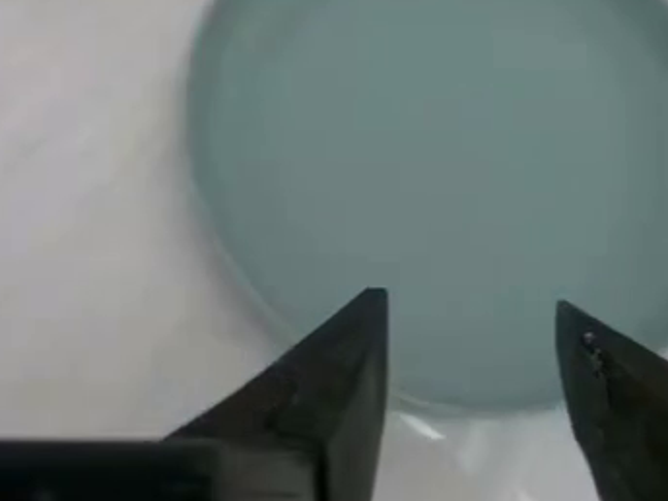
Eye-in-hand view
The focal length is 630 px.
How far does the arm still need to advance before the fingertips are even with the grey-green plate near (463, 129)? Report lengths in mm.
approx. 122 millimeters
